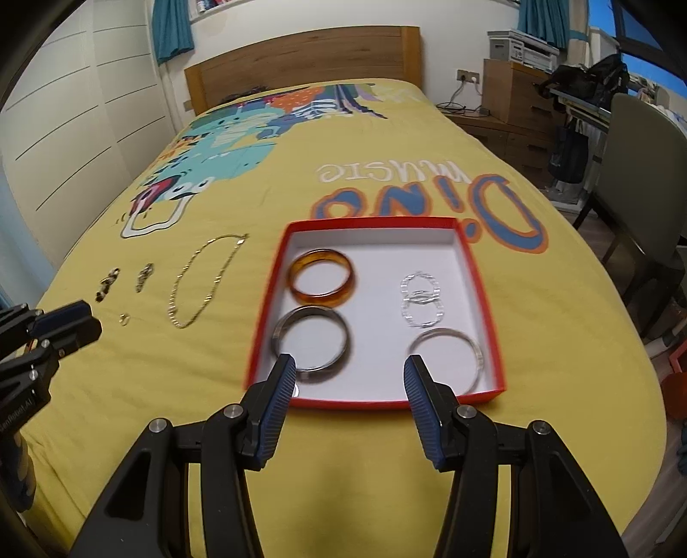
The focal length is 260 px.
Input: distance from the surface at (x=426, y=133) to the surface at (x=173, y=434)?
Output: 32.8 inches
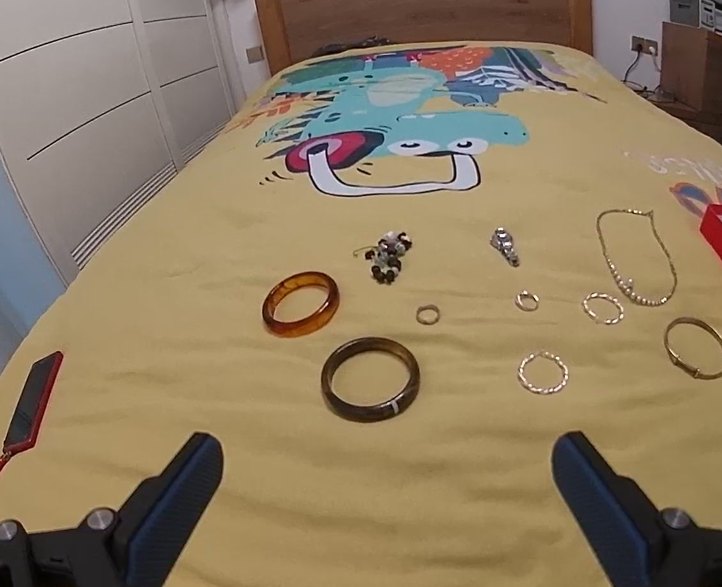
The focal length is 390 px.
Input: distance from the surface at (x=522, y=56) to the surface at (x=191, y=87)?
Output: 53.1 inches
